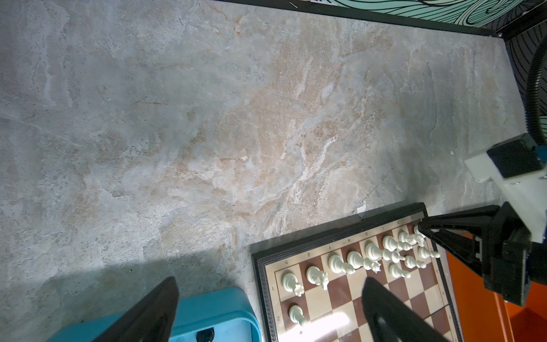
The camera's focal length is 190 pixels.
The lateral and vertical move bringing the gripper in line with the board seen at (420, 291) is 223 millimetres to the right and 179 millimetres down.
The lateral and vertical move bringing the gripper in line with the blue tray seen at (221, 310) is 42 millimetres to the left and 91 millimetres down.
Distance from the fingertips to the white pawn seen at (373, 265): 180 millimetres.
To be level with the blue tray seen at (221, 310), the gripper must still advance 44 millimetres.
